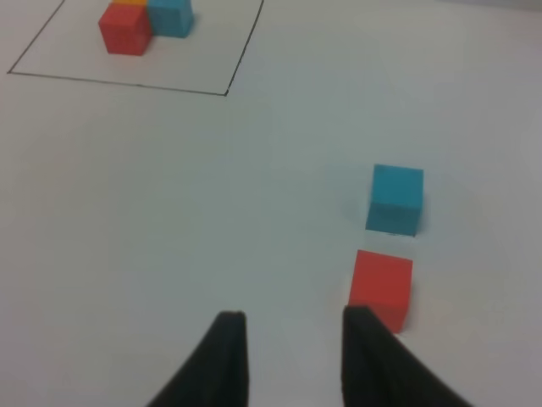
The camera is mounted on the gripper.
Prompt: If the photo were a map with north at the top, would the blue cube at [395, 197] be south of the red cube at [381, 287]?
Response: no

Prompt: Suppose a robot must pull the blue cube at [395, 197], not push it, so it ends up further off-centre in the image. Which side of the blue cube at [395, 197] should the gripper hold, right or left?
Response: right

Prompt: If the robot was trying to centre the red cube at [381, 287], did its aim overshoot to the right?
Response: no

